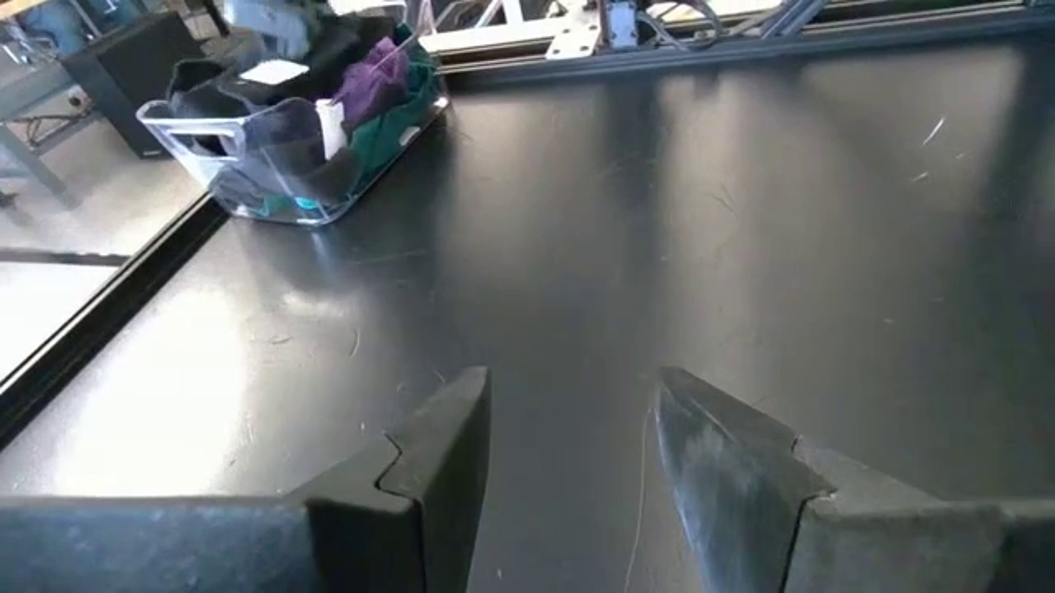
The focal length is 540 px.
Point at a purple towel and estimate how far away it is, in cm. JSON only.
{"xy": [371, 93], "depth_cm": 42.9}
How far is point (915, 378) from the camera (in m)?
0.244
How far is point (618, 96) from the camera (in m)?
0.499
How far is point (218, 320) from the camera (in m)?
0.394
